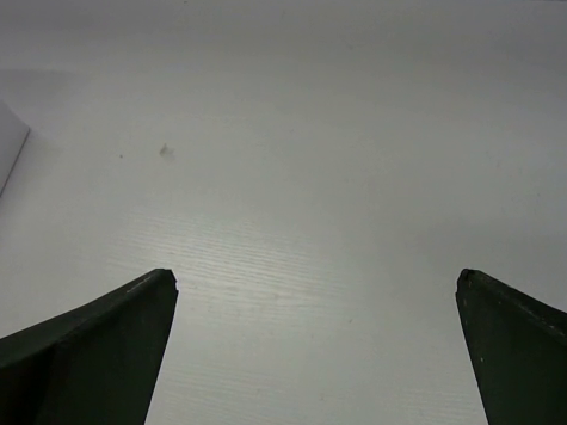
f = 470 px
Can you tell me which is farther away, the point at <414, 291> or the point at <266, 186>?
[A] the point at <266, 186>
[B] the point at <414, 291>
A

Can you tell me which is farther away, the point at <152, 238> or the point at <273, 10>?
[A] the point at <152, 238>
[B] the point at <273, 10>
B

Can you tell me which is farther away, the point at <515, 45> or the point at <304, 287>?
[A] the point at <515, 45>
[B] the point at <304, 287>
A

Give me the range from the camera to the point at <455, 32>.
[A] 524 mm
[B] 255 mm
A

Length of the straight line joining the point at <515, 45> and the point at <152, 238>?
[A] 1612 mm
[B] 843 mm
[C] 441 mm
C

